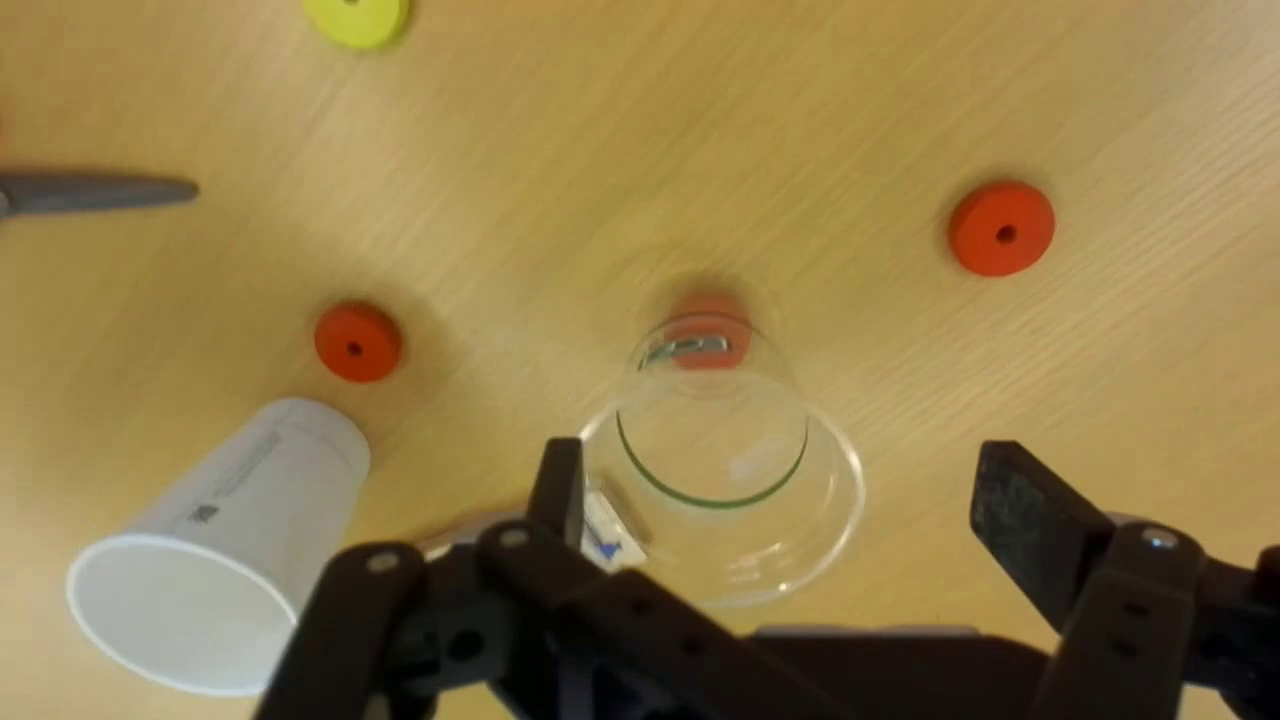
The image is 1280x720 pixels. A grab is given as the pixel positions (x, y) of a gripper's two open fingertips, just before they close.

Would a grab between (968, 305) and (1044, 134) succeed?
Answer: Yes

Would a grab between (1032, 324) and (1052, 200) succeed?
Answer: No

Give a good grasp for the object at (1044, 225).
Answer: [[934, 275], [1064, 169]]

